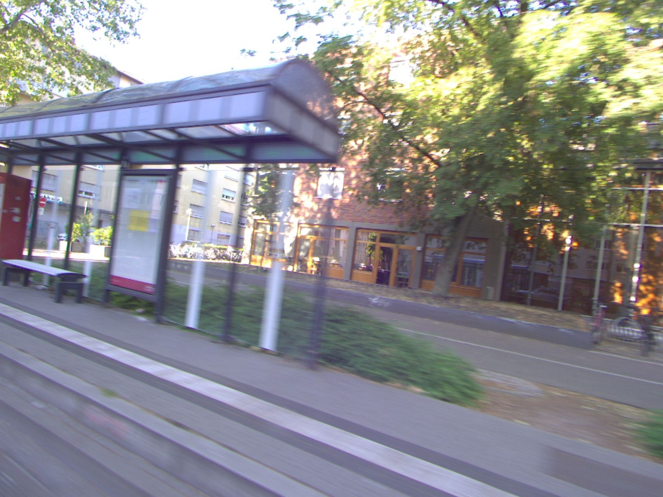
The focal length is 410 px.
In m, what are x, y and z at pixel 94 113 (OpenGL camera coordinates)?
(-2.70, 1.48, -4.55)

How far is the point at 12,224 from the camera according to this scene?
24.5 feet

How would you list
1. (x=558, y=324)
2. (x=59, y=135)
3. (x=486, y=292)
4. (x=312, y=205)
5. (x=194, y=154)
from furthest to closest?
(x=312, y=205) > (x=486, y=292) > (x=558, y=324) > (x=194, y=154) > (x=59, y=135)

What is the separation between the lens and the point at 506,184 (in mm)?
10891

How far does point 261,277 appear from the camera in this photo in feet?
48.0

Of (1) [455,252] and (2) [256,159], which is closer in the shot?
(2) [256,159]

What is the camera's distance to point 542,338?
34.3ft

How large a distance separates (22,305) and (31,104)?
280cm

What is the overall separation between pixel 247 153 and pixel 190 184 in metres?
43.4

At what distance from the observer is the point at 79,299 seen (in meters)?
6.30

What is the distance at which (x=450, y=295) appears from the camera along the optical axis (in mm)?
16951

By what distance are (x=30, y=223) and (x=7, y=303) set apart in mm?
2598

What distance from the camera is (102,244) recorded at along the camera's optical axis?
21.0m

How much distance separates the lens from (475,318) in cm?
1120

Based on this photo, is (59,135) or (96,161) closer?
(59,135)

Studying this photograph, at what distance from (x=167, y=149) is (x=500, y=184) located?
8620 mm

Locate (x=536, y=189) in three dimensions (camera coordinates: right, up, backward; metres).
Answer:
(7.41, 2.06, -15.32)

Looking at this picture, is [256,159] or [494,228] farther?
[494,228]

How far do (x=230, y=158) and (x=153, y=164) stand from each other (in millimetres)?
1618

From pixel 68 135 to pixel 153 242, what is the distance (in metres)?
1.75

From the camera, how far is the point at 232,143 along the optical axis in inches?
209

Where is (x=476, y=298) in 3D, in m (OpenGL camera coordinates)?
(6.08, -2.04, -17.52)

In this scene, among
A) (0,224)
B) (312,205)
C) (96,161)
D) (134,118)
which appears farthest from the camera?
(312,205)
